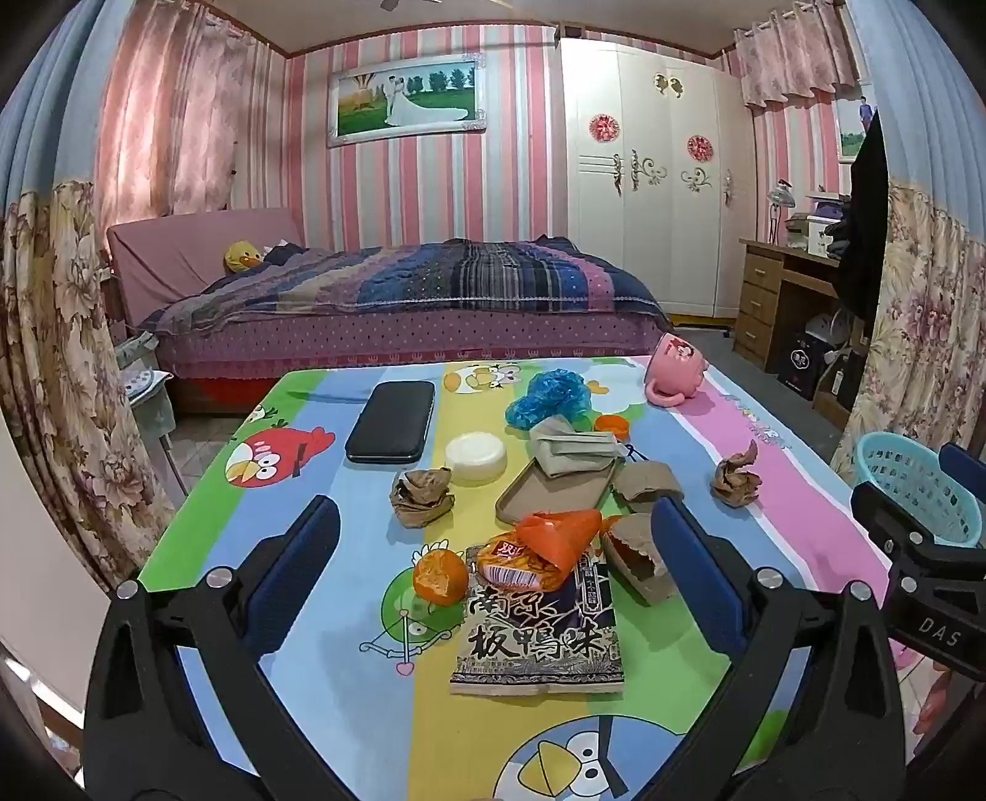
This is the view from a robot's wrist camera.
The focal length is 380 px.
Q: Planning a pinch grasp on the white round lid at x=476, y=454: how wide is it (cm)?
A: Close to 5.9 cm.
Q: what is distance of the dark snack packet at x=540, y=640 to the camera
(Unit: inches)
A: 7.3 in, roughly.
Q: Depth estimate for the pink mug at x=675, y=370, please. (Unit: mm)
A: About 449 mm from the camera.
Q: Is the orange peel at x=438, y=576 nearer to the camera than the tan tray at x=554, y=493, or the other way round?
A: I'd say the orange peel.
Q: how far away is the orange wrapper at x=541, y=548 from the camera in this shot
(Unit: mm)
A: 215 mm.
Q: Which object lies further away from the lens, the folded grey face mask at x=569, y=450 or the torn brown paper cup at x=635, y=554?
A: The folded grey face mask is farther.
